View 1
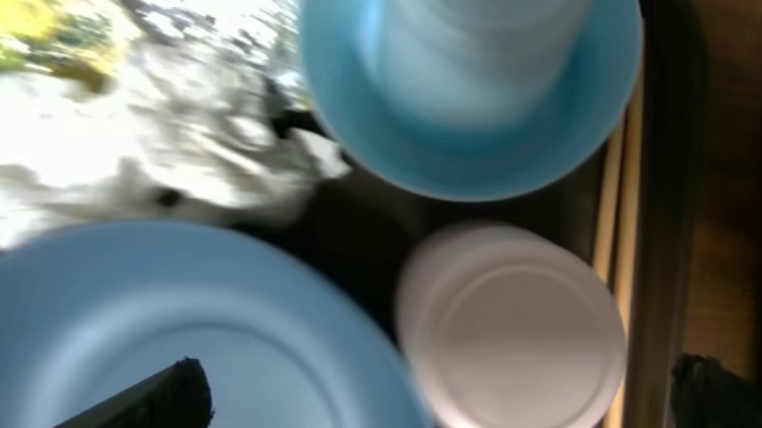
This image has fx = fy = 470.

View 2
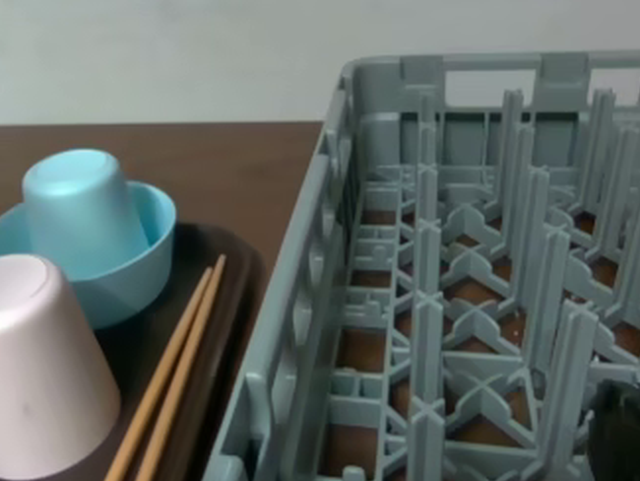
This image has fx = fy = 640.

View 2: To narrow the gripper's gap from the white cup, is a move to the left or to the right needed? left
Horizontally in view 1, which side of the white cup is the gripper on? left
